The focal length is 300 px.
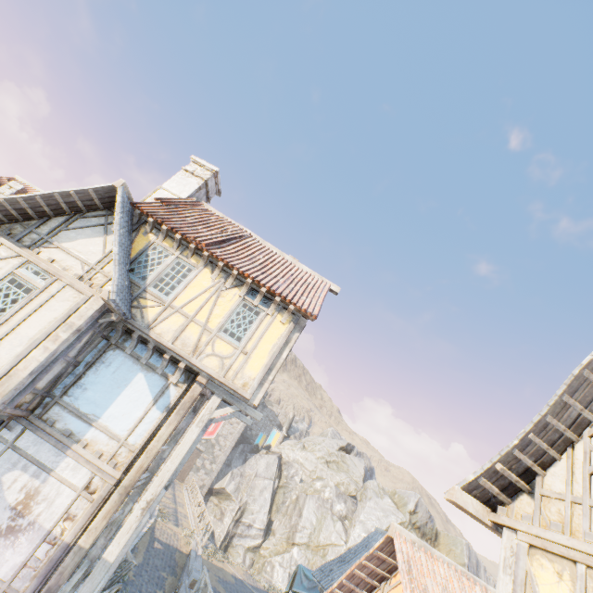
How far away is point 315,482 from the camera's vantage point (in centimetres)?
3850

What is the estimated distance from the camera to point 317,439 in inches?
1821

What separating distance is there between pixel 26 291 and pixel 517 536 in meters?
11.3

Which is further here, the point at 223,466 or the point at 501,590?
the point at 223,466

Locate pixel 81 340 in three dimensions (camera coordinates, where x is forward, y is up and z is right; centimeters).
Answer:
(742, -110, -539)

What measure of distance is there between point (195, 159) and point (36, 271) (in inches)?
322

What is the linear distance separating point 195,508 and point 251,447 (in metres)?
16.3

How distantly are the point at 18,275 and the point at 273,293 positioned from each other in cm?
660

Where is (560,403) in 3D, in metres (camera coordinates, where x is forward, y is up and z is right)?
(4.75, -1.72, 4.23)

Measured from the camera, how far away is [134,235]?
30.2ft

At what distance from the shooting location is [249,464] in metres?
40.3

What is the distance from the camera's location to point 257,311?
9.09 metres

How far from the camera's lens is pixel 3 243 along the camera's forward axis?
7.88 m

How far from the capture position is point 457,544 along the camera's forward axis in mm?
33125

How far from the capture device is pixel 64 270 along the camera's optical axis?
8062 mm

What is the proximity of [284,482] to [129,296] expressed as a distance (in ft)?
131

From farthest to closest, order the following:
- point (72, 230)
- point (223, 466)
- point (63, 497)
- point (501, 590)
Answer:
point (223, 466) > point (72, 230) > point (63, 497) > point (501, 590)

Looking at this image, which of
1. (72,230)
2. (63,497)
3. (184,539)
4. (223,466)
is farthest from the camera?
(223,466)

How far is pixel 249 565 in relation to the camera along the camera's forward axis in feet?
105

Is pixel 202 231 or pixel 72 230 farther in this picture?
pixel 202 231

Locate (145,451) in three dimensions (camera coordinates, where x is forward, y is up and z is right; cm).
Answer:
(725, -379, -370)

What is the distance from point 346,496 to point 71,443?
123ft

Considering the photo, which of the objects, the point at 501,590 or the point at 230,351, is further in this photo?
the point at 230,351
